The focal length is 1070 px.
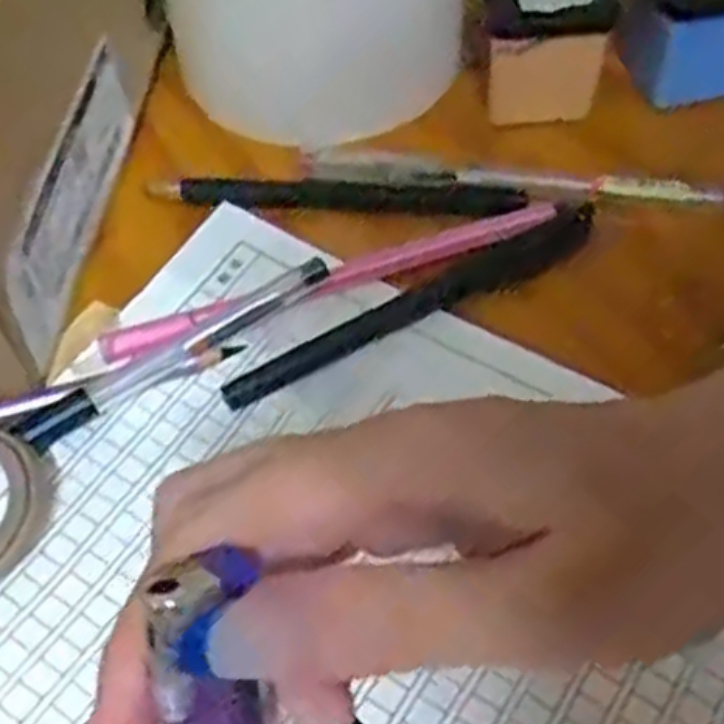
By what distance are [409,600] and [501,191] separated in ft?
0.728

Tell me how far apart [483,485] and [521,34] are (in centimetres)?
23.5

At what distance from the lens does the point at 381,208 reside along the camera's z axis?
369 millimetres

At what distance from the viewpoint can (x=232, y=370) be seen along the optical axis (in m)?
0.332

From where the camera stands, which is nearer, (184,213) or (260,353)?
(260,353)

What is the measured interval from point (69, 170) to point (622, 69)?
0.640 ft

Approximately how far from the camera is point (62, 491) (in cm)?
30.9

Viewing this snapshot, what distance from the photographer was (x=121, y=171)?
1.245ft

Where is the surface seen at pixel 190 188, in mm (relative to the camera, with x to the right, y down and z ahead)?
(-60, -60, 371)

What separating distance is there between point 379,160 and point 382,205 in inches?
0.62

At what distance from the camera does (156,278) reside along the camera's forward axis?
14.10 inches

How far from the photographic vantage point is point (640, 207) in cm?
36.2

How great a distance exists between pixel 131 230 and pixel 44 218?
49 mm

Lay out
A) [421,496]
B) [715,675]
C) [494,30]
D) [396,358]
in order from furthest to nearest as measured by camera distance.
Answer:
[494,30] > [396,358] > [715,675] > [421,496]

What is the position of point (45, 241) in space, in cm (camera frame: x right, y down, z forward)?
(-9.6, -3.7, 32.2)

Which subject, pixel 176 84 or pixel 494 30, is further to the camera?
pixel 176 84

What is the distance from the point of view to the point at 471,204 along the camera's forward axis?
0.365m

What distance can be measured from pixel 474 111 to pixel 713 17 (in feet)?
0.283

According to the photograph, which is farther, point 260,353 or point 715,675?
point 260,353

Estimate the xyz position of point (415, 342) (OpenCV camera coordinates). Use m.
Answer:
(0.017, -0.006, 0.337)

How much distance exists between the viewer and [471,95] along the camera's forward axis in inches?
15.14

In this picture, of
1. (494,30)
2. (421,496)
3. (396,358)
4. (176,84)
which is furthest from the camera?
(176,84)

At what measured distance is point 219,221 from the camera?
0.366 metres
